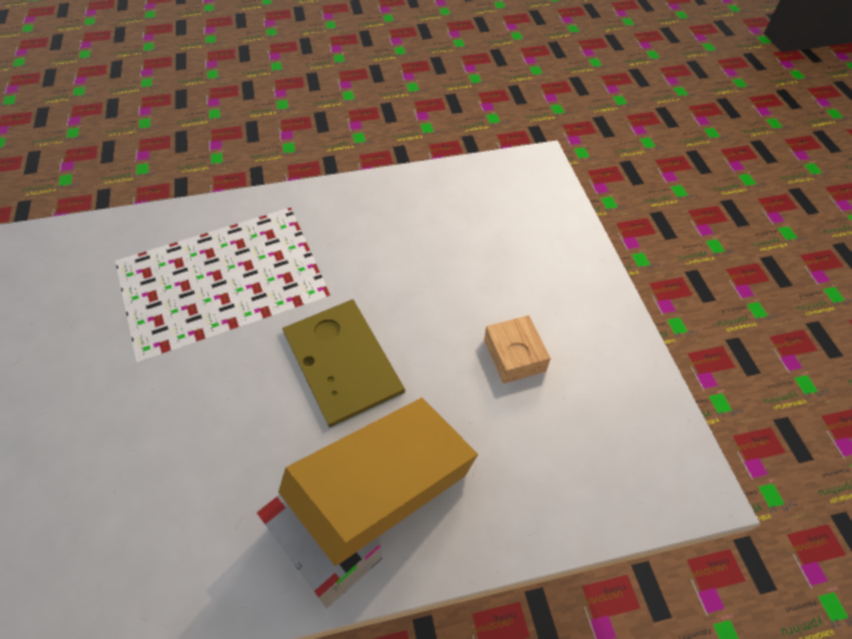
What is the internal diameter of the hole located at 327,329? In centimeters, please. 3.8
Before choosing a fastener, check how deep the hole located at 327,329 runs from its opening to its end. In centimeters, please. 0.6
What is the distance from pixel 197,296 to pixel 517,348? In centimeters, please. 50.0
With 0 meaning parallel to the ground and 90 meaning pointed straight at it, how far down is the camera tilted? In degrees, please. 55
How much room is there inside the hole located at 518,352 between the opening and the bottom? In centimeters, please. 0.4
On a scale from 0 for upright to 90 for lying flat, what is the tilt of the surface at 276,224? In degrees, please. 90
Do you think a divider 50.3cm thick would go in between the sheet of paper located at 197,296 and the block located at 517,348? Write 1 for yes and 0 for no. 0
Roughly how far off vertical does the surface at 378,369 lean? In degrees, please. 90
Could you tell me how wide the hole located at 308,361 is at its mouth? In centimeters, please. 1.7
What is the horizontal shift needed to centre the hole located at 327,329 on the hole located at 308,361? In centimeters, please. 5.8
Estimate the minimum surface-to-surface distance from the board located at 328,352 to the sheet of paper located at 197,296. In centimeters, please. 3.0
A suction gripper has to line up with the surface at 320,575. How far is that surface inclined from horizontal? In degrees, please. 0
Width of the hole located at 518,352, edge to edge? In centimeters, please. 3.4
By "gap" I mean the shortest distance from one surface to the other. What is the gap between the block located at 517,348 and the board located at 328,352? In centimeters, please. 13.6
